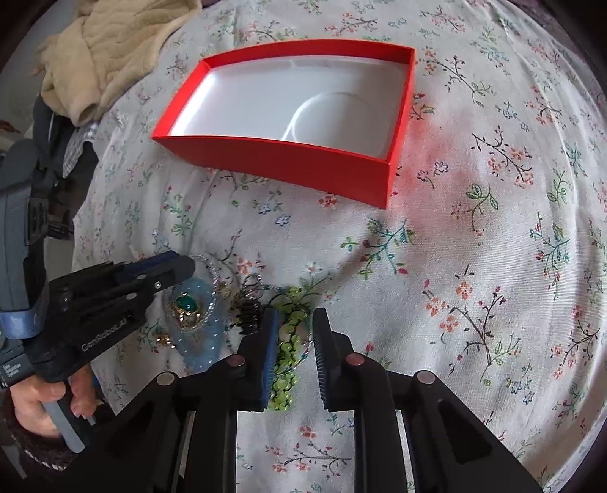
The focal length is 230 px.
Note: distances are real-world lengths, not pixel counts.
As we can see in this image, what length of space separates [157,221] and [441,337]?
9.51 inches

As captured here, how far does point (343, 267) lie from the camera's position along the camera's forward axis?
0.441 ft

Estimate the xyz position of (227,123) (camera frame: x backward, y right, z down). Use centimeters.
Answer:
(-13.6, -4.8, -9.1)

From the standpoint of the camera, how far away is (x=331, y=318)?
132 millimetres

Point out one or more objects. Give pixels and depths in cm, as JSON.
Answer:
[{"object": "red box", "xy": [288, 159], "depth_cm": 11.4}]

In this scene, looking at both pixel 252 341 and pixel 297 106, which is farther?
pixel 297 106

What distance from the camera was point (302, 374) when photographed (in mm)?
134

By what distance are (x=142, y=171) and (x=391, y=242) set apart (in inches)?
10.64

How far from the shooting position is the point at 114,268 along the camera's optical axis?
0.479ft

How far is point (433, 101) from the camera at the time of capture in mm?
125

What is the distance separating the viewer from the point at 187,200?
18.2cm

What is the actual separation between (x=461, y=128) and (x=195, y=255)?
0.221m

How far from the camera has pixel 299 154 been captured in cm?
10.4

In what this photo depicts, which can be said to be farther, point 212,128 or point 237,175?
point 237,175

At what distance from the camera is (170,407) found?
52 mm

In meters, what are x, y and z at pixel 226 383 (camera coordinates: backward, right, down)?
(-0.065, -0.023, 0.041)

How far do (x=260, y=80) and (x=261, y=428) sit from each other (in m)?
0.249

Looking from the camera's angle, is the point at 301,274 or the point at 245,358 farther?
the point at 301,274
